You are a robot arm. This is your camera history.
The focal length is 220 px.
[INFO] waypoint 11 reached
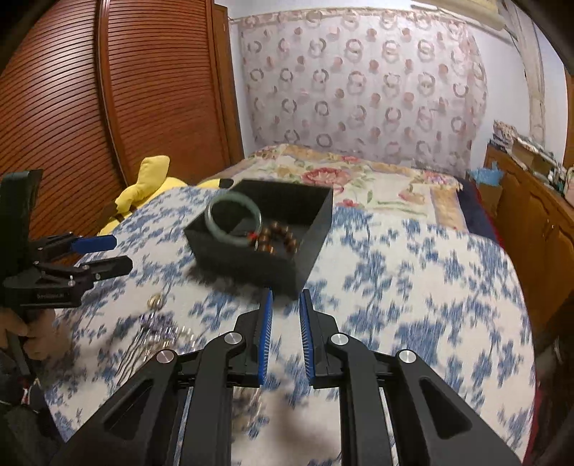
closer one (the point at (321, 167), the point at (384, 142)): the point at (321, 167)
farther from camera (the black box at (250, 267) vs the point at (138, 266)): the point at (138, 266)
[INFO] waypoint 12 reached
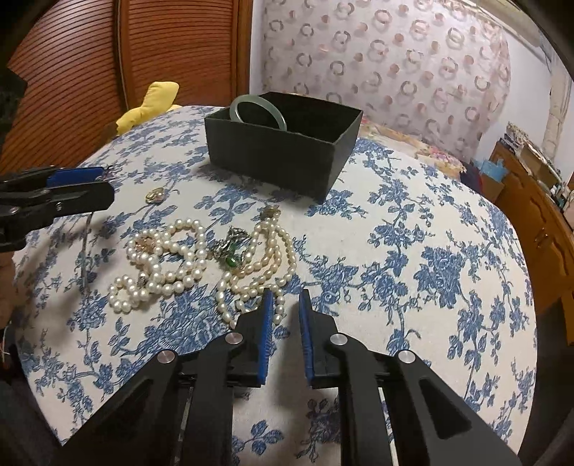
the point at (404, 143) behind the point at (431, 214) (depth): 82.2 cm
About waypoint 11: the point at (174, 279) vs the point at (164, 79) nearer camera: the point at (174, 279)
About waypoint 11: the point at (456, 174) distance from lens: 151.6 cm
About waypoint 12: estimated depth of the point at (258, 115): 24.9 cm
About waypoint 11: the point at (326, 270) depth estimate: 23.4 cm
